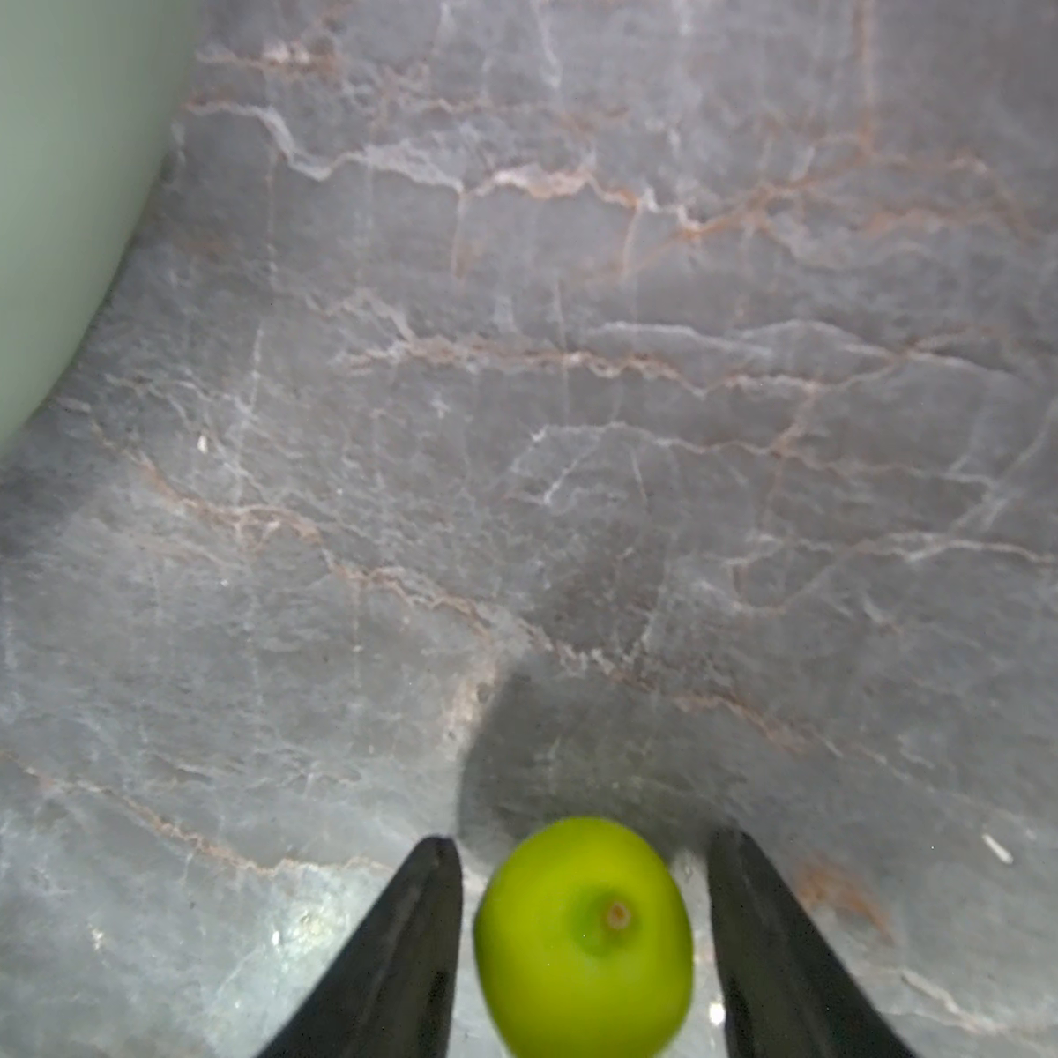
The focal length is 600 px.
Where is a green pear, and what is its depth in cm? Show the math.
Location: (583, 935)
Opposite edges: (474, 937), (692, 937)
Apparent size = 692 - 474 = 218 px
Physical size ~ 3.1 cm
Depth = focal length * physical size / apparent size = 600 * 3.1 / 218 = 8.5 cm
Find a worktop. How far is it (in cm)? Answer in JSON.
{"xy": [761, 366], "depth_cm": 8.1}
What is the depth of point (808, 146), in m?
0.075
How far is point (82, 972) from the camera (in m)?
0.124
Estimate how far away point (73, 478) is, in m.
0.101
